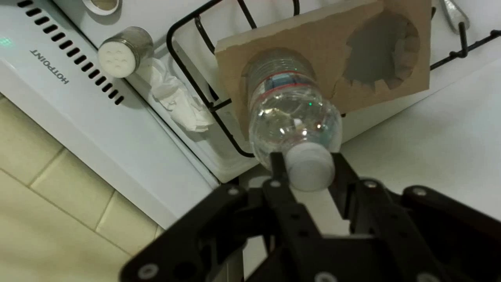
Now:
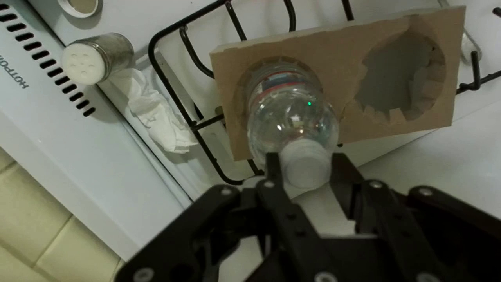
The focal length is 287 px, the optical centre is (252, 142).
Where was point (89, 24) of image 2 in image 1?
[111, 20]
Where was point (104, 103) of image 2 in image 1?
[130, 91]
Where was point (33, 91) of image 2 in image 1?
[72, 85]
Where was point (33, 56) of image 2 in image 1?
[67, 54]
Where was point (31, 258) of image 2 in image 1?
[91, 226]
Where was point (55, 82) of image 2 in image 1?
[89, 76]
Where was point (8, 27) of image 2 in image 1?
[44, 29]
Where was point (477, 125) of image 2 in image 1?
[466, 88]
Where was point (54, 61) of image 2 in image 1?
[84, 56]
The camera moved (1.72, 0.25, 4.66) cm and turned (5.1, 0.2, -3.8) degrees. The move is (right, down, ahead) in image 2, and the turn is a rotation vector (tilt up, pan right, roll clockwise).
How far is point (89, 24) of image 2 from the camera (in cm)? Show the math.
Match in image 1: (111, 20)
Lens distortion: small
With the camera's turn undone = (111, 20) rotated by (-5.1, -0.2, 3.8) degrees = (122, 40)
Disparity in x = 122 - 89 = 33 px
Pixels from centre = 122 - 252 = -130 px
Depth = (focal length * move right - pixels from centre * move ahead) / disparity = (287 * 1.72 - (-130) * 4.66) / 33 = (493.64 - (-605.8)) / 33 = 1099.44 / 33 = 33.3 cm
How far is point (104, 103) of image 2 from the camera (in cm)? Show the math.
Match in image 1: (130, 91)
Lens distortion: small
With the camera's turn undone = (130, 91) rotated by (-5.1, -0.2, 3.8) degrees = (133, 109)
Disparity in x = 133 - 104 = 29 px
Pixels from centre = 133 - 252 = -119 px
Depth = (focal length * move right - pixels from centre * move ahead) / disparity = (287 * 1.72 - (-119) * 4.66) / 29 = (493.64 - (-554.54)) / 29 = 1048.18 / 29 = 36.1 cm
